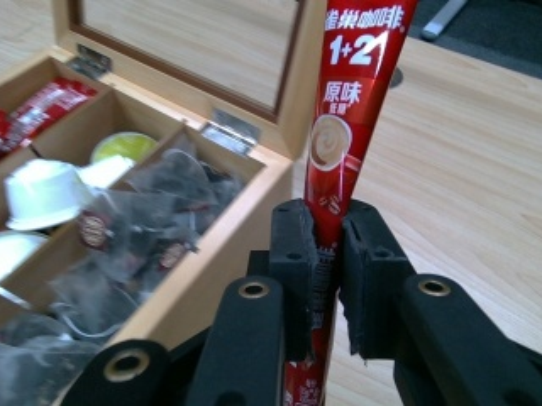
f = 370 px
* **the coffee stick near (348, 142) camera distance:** 8 centimetres.
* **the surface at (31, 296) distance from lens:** 20 centimetres.
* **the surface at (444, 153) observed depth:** 32 centimetres.
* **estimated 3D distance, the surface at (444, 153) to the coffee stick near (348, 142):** 28 centimetres.
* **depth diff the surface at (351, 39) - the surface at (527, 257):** -19 centimetres.
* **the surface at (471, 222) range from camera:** 28 centimetres.
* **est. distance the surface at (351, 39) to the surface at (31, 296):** 21 centimetres.
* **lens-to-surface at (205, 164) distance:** 25 centimetres.
